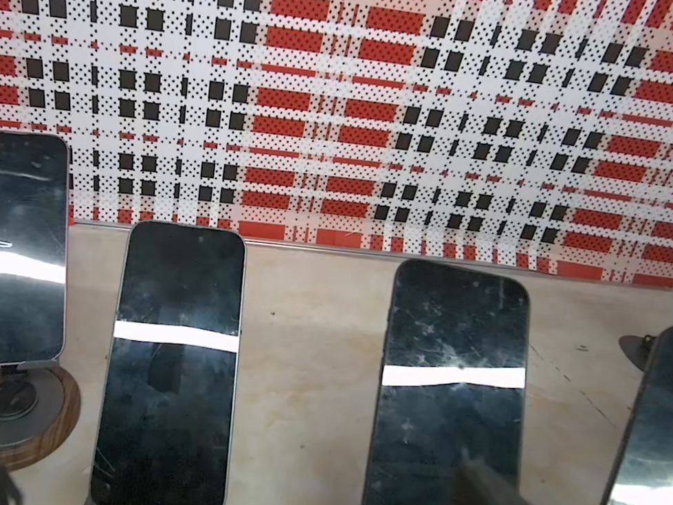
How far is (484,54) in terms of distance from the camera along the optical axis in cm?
61.7

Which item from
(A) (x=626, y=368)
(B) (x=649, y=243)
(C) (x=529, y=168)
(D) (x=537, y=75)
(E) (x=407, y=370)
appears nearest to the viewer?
(E) (x=407, y=370)

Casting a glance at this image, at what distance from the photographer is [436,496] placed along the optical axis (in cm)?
25.5

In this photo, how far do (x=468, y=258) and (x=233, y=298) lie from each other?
1.853ft

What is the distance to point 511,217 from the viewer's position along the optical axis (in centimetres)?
74.8

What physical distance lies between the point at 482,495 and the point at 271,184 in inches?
22.53

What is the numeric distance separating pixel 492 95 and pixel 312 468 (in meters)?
0.50

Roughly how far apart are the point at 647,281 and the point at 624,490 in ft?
2.10

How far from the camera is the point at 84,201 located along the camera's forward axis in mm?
578

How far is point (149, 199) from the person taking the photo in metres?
0.60

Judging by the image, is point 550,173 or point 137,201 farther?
point 550,173

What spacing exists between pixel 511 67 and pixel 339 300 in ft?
1.16

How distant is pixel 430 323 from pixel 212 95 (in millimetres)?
411

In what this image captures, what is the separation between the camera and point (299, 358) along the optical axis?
44.0cm

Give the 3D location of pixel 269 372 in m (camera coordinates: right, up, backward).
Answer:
(-0.061, -0.099, -0.412)

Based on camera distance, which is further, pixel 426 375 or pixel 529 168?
pixel 529 168

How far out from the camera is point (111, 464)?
22.3 centimetres

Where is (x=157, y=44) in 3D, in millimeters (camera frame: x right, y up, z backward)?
(-211, 232, -508)

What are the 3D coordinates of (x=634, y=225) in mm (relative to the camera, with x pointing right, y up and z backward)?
(411, 40, -782)

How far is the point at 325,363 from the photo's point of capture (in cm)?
44.3

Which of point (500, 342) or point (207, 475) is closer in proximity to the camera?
point (207, 475)

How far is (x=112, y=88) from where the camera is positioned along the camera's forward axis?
20.38 inches

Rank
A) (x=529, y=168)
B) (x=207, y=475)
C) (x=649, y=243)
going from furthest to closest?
(x=649, y=243)
(x=529, y=168)
(x=207, y=475)
